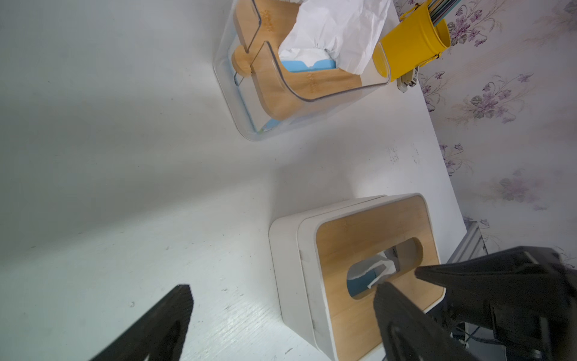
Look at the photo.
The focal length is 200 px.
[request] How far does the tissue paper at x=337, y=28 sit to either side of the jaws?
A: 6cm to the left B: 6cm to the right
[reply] B
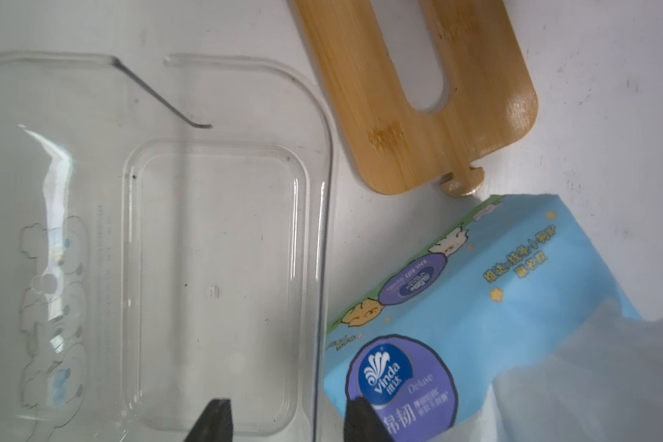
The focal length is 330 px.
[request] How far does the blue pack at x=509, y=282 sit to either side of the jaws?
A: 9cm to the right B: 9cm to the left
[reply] A
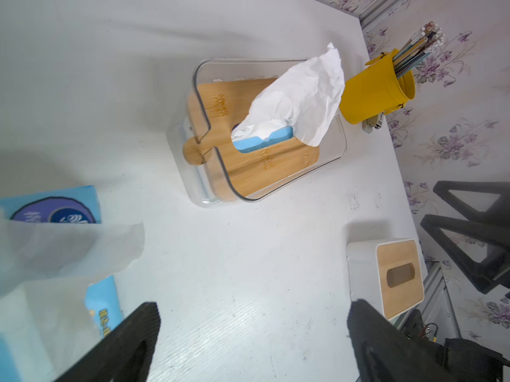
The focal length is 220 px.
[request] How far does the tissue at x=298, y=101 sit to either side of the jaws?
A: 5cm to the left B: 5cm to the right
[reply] B
